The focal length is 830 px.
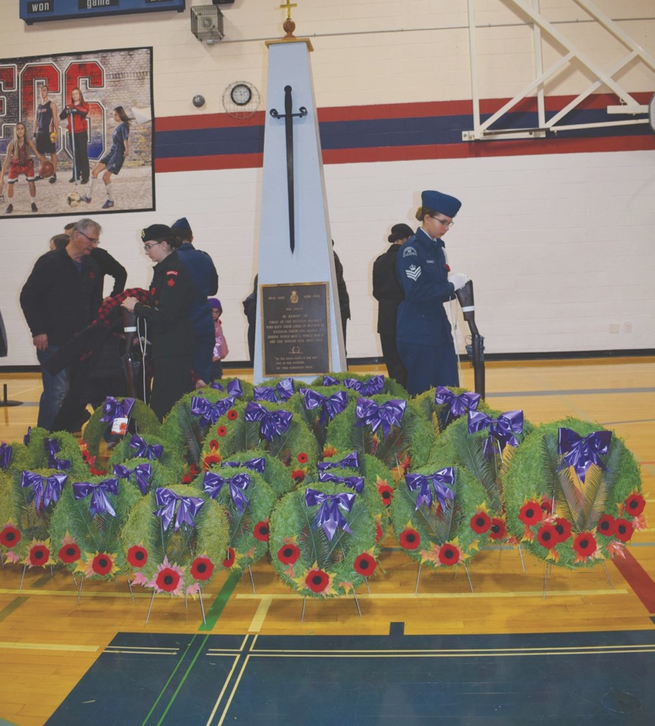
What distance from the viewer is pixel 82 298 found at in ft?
17.9

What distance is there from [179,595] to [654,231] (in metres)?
8.67

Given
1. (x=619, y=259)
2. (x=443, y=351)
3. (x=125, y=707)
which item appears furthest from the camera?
(x=619, y=259)

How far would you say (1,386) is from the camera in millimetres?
9195

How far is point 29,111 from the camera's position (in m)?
10.4

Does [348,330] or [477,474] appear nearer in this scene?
[477,474]

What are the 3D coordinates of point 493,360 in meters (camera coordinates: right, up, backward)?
(2.01, 0.02, -10.09)

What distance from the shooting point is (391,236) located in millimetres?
6043

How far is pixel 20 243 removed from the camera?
10.4 meters

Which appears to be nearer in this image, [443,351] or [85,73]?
[443,351]

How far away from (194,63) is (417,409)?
7690 mm

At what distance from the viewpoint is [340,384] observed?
14.3 ft

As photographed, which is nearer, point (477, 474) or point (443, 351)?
point (477, 474)

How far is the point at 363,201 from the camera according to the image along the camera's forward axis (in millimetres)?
10000

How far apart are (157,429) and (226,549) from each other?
151 cm

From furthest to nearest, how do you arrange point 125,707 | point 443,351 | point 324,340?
point 324,340 → point 443,351 → point 125,707

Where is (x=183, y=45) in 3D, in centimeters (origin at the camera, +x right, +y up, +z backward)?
(-174, 385, -1010)

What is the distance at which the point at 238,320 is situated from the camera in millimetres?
10281

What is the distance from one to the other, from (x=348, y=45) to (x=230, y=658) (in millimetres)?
8850

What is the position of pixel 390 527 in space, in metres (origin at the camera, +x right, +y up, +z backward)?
(0.26, -0.68, -3.44)

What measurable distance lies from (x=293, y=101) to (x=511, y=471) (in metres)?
3.13

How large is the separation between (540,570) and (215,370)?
11.2 feet

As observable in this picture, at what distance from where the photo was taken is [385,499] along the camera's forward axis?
314 cm
